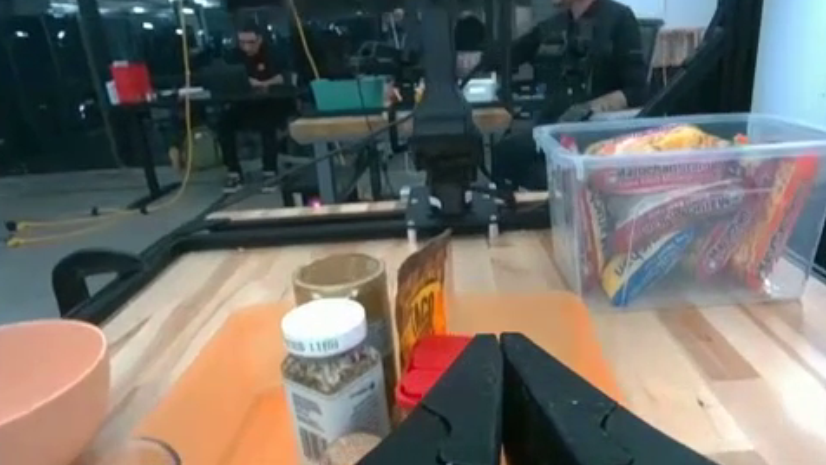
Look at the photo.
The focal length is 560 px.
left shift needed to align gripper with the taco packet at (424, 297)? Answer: Yes
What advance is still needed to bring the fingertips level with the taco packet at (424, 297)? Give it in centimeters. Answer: Around 23.4cm forward.
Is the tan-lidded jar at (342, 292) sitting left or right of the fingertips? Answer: Looks like left.
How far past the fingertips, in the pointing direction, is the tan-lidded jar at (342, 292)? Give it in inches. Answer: 8.1in in the pointing direction.
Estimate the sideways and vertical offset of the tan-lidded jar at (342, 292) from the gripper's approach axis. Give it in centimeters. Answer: You'd move 7.5cm left and 7.5cm down.
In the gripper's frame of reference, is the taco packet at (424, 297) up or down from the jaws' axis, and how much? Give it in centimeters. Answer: Move the gripper 9.0cm down.
